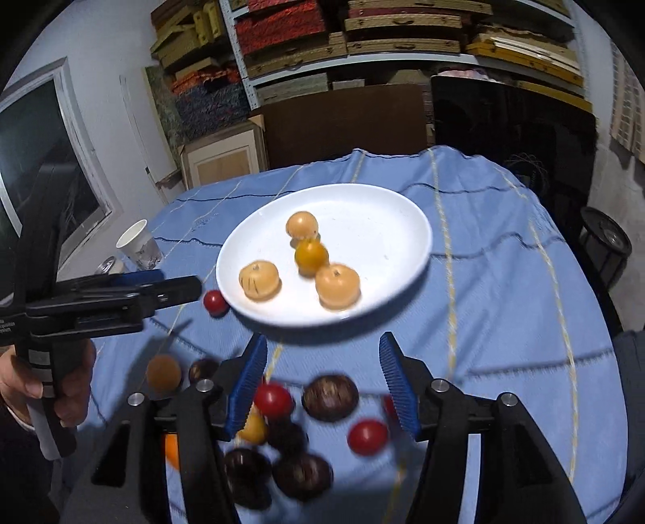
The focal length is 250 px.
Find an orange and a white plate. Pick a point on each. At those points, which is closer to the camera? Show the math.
Orange: pixel (312, 255), depth ≈ 25.3 cm
White plate: pixel (373, 230), depth ≈ 31.8 cm
Comparison: 25.3 < 31.8
Closer: orange
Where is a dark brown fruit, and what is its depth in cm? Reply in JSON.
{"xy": [330, 399], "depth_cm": 16.4}
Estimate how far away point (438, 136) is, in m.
0.915
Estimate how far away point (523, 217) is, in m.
0.259
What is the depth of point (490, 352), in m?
0.172
